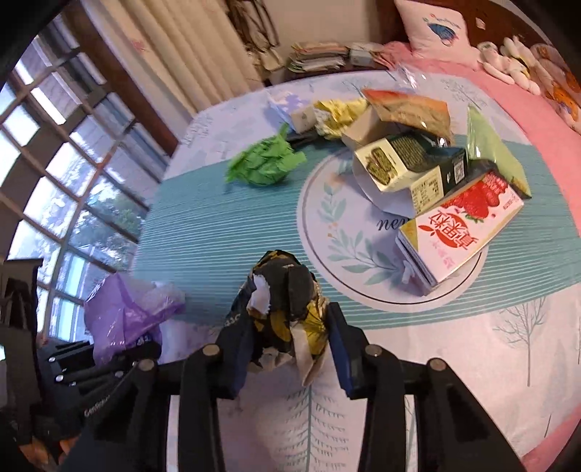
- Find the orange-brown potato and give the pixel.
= No orange-brown potato visible
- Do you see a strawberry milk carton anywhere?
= Yes
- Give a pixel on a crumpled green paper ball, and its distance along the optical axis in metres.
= column 265, row 163, 0.22 m
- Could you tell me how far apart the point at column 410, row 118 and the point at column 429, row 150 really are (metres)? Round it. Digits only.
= 0.04
